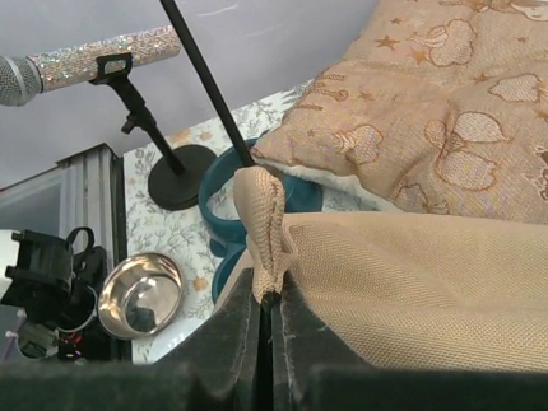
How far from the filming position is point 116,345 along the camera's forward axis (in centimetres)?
62.4

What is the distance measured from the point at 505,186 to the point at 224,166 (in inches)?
14.08

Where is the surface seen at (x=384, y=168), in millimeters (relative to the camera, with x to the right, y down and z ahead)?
(120, -40, 548)

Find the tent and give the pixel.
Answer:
[463, 285]

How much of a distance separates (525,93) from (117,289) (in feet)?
1.750

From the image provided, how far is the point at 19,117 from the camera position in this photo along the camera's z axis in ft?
2.532

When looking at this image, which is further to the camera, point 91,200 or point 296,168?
point 91,200

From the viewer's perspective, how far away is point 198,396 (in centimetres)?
4.0

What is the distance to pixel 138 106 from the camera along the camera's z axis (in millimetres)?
622

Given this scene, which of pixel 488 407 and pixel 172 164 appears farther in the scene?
pixel 172 164

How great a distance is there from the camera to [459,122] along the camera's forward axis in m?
0.538

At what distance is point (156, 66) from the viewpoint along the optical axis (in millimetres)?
756

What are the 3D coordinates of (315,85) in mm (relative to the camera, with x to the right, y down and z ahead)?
(51, -147, 617)

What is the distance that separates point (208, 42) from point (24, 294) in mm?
435

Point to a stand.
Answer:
[137, 107]

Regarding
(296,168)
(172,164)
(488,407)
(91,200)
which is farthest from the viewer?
(91,200)

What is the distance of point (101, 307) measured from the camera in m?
0.625

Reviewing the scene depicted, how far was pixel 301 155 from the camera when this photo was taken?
57.7 centimetres

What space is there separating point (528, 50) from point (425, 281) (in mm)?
483
